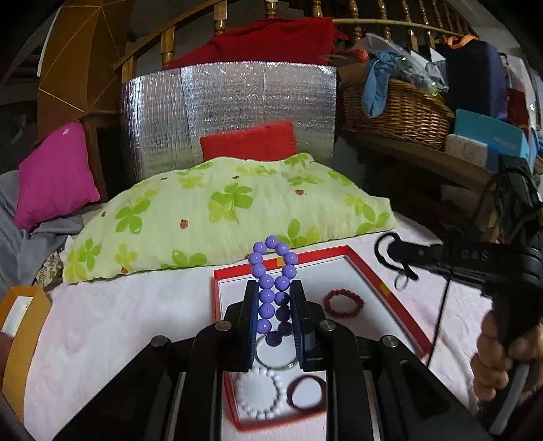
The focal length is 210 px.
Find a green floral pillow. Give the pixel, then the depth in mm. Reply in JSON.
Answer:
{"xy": [221, 207], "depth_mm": 419}

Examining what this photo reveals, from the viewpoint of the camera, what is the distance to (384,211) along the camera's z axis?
0.488 meters

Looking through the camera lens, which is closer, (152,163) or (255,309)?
(255,309)

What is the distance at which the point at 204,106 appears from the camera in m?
0.755

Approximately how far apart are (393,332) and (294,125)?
0.894 meters

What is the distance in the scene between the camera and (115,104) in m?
0.622

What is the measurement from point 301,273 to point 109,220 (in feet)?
1.470

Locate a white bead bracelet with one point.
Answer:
(260, 395)

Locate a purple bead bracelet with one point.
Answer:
(272, 268)

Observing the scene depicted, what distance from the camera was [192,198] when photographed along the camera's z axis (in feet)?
1.377

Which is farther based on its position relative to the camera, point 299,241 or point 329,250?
point 299,241

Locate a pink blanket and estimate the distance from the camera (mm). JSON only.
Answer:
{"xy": [119, 322], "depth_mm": 263}

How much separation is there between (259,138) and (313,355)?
87.8cm

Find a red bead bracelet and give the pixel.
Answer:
(343, 301)

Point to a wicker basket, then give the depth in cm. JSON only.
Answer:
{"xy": [397, 109], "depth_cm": 50.3}

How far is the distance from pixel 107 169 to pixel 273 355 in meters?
0.942

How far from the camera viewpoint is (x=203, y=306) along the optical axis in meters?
0.315

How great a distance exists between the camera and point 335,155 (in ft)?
3.170

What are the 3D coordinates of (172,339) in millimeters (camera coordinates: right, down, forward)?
(-146, 157, 255)

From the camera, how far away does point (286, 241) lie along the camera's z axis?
42.9cm

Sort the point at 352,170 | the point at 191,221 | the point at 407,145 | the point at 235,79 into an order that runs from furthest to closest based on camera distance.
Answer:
1. the point at 352,170
2. the point at 235,79
3. the point at 407,145
4. the point at 191,221

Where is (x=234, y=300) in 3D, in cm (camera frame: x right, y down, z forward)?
(-5.9, 10.9, 32.0)

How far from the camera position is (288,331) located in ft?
0.355
